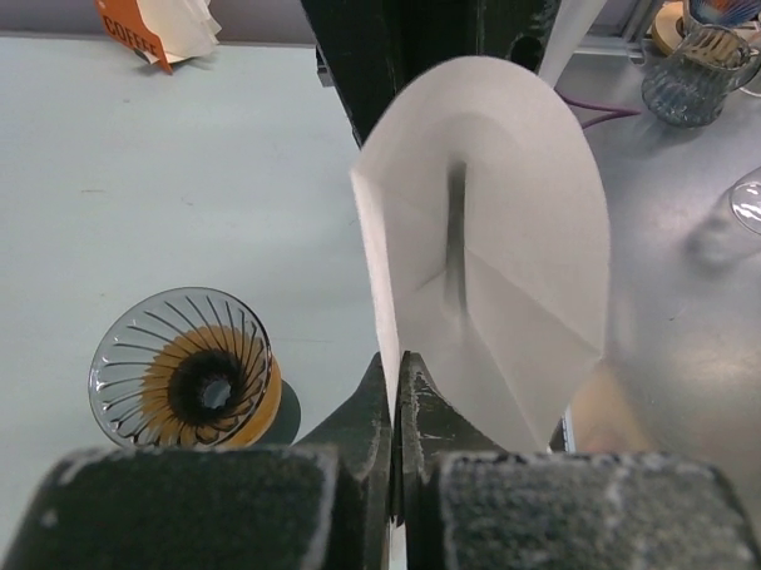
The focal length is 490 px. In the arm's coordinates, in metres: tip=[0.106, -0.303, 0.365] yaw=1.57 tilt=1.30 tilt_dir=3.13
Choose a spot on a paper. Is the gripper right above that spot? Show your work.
Paper: pixel (480, 194)
Where the gripper would land: (388, 473)
Error right in the picture ≈ 0.025 m
Error up in the picture ≈ 0.045 m
Picture right, in the arm's axes = (cos(yaw), sin(yaw)) = (cos(1.57), sin(1.57)) = (0.001, 1.000)
Picture up, in the arm's axes = (-sin(yaw), cos(yaw)) = (-1.000, 0.001)
Move = error right × picture right + error up × picture up = 0.025 × (0.001, 1.000) + 0.045 × (-1.000, 0.001) = (-0.045, 0.025) m
Target = tip + move = (0.106, -0.303) + (-0.045, 0.025) = (0.061, -0.278) m
Distance to move = √((-0.045)² + 0.025²) = 0.051 m
Lined up (within 0.02 m)? 0.051 ≥ 0.02, so no
